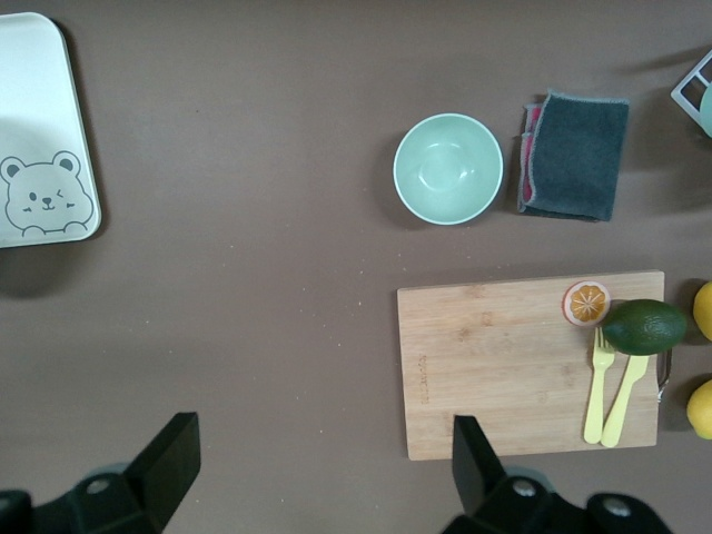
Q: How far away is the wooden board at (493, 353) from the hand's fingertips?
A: 430 millimetres
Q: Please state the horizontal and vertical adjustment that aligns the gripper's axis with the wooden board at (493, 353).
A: 187 millimetres right / 92 millimetres down
